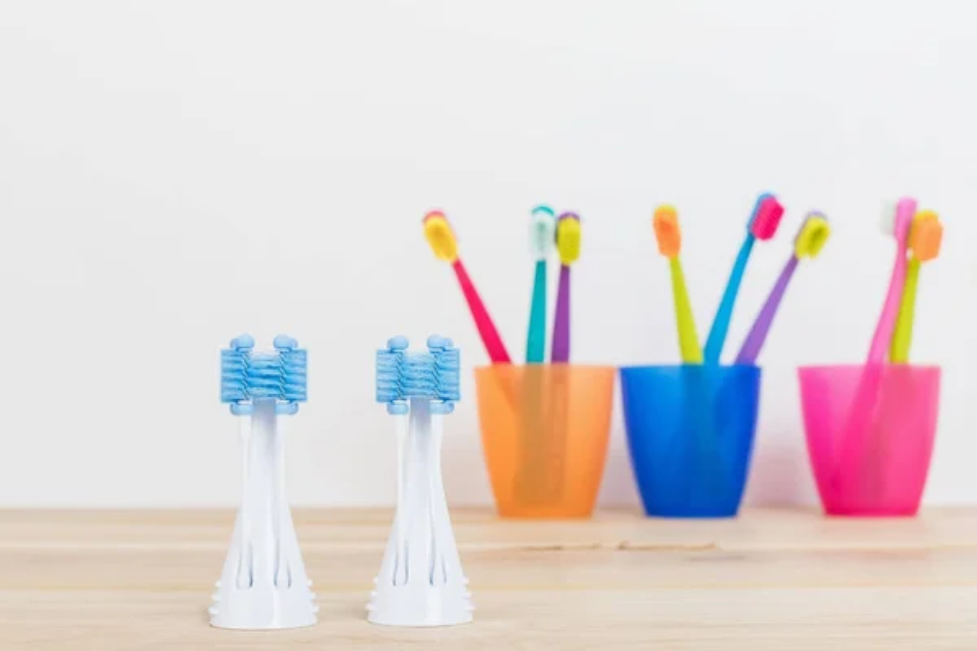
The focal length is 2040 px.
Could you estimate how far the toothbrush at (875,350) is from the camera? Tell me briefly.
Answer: About 115.7 centimeters.
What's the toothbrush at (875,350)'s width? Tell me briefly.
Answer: Looks like 1.1 centimeters.
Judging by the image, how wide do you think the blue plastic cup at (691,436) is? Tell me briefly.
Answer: 8.6 centimeters wide.
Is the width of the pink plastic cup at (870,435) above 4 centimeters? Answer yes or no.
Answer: yes
